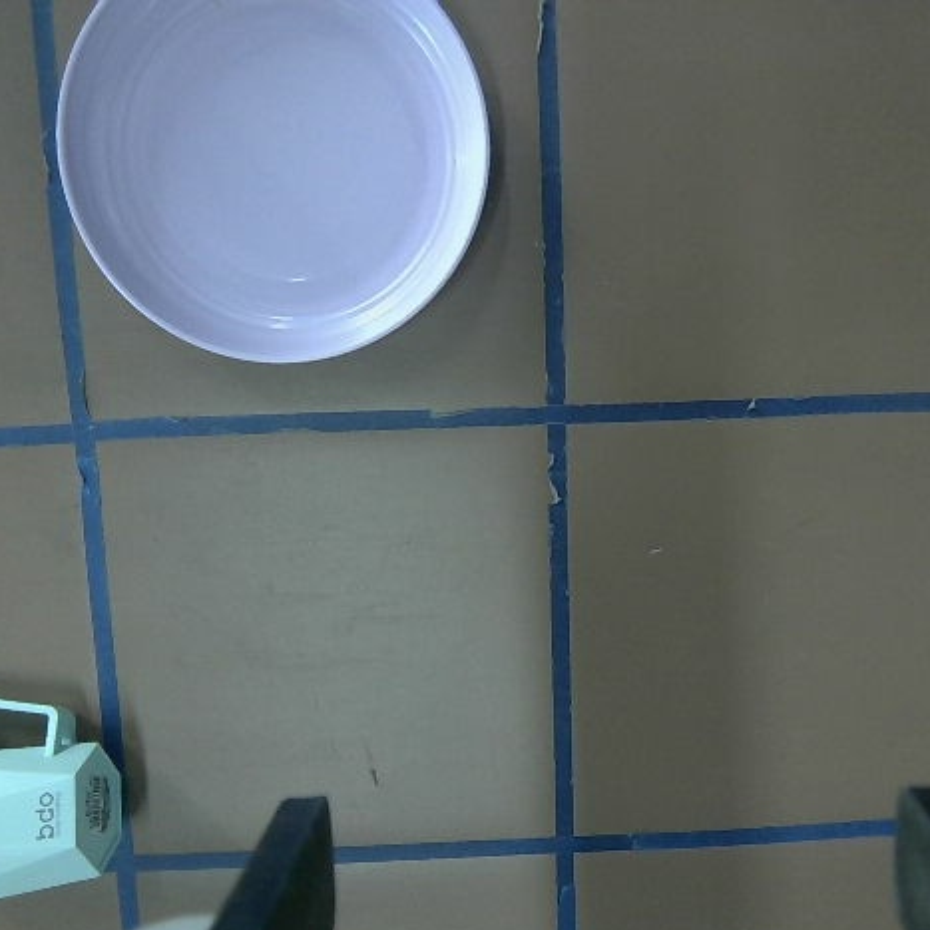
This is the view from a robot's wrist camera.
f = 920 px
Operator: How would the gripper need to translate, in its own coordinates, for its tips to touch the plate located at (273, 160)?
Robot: 144 mm to the left; 181 mm up; 314 mm forward
